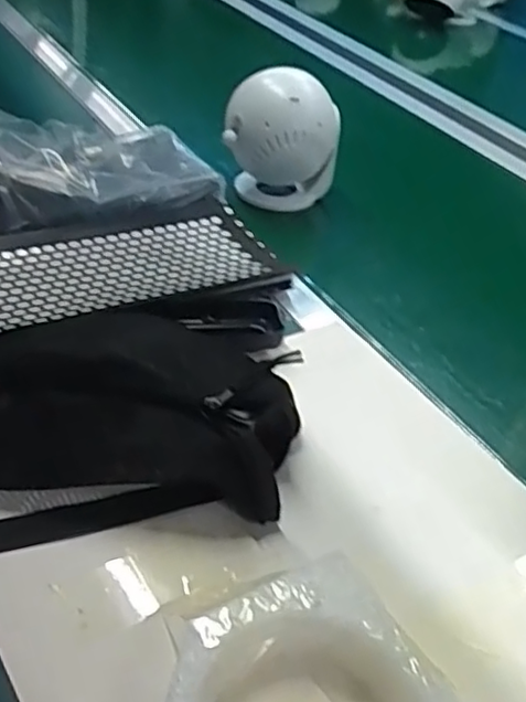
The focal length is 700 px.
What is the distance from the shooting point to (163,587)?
40.7cm

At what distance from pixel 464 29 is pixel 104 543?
137.1cm

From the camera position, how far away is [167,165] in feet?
2.528

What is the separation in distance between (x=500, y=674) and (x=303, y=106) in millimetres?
557

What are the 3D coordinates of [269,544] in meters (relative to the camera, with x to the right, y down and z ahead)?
(0.004, 0.122, 0.431)

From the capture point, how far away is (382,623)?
13.89 inches

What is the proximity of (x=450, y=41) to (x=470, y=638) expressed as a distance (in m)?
1.352

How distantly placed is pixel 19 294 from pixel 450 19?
1170mm

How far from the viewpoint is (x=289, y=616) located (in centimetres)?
35.5

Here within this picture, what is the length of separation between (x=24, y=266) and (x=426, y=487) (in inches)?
14.66

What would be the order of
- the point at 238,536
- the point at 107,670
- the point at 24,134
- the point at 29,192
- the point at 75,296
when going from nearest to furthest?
the point at 107,670, the point at 238,536, the point at 75,296, the point at 29,192, the point at 24,134

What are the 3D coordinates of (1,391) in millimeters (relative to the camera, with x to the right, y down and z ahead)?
(-172, 28, 468)

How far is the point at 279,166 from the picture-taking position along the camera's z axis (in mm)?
746

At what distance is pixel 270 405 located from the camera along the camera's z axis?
1.522ft

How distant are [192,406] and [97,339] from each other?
0.276ft

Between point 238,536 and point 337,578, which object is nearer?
point 337,578

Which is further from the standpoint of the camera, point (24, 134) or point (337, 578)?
point (24, 134)

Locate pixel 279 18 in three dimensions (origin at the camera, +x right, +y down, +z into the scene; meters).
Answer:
(0.041, -0.770, 1.710)

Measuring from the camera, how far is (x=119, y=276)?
0.611 meters

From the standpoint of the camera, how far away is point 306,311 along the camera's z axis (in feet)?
2.105

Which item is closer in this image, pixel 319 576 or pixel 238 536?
pixel 319 576

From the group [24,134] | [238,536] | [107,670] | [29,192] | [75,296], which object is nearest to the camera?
[107,670]

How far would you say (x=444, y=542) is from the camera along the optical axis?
1.477 ft
